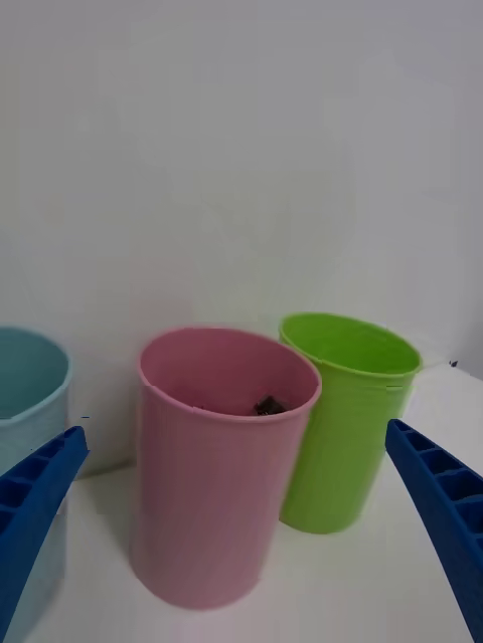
the depth at the green bin at 347,427? Answer in mm. Just the number. 407
Need the farther of the light blue bin at 24,422 and pixel 349,401 from the camera. pixel 349,401
depth of the pink bin at 215,464
Answer in mm. Just the number. 296
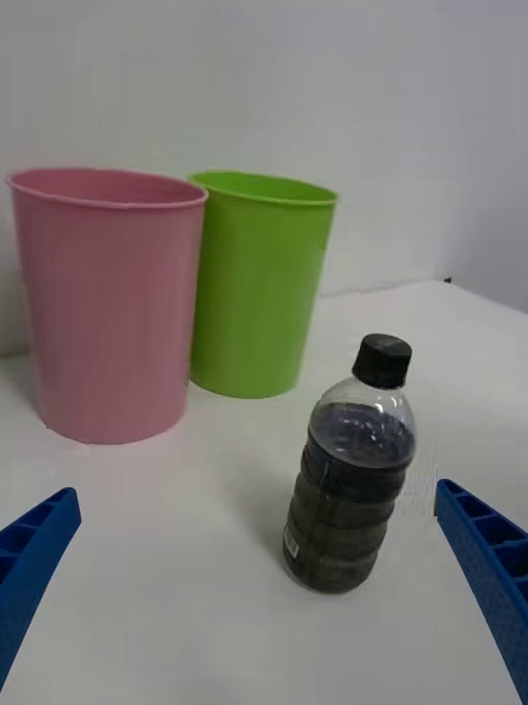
the depth at pixel 514,184? Answer in mm. Just the number. 1050
Need the farther of the cap at 383,358 and pixel 166,197 from the camera. pixel 166,197
depth of pixel 53,691
Answer in mm. Just the number. 254
